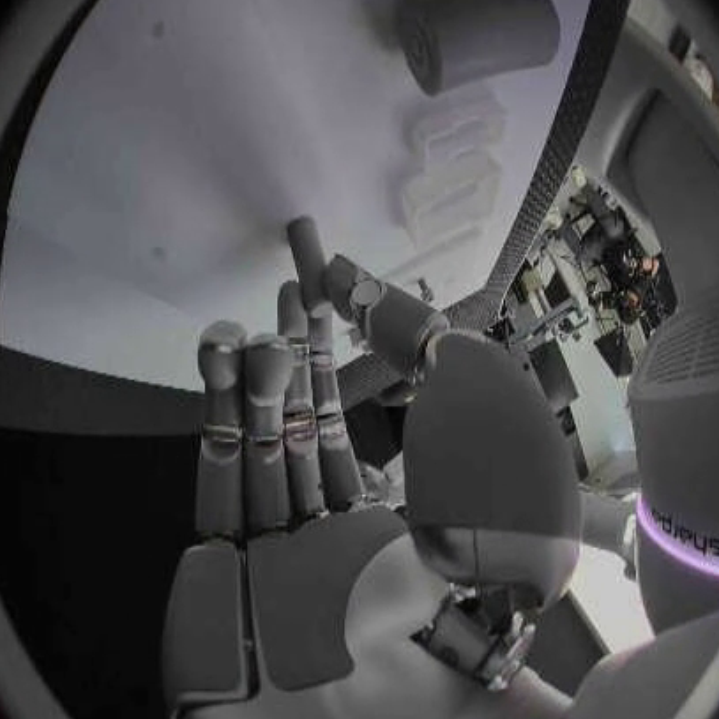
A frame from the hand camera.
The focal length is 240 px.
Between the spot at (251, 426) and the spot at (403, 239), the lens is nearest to the spot at (251, 426).
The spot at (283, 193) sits 10.8 cm from the camera.
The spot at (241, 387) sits 8.5 cm from the camera.
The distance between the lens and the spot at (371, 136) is 10.0 cm.
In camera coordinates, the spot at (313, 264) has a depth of 11.0 cm.
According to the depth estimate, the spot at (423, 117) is 9.7 cm from the camera.
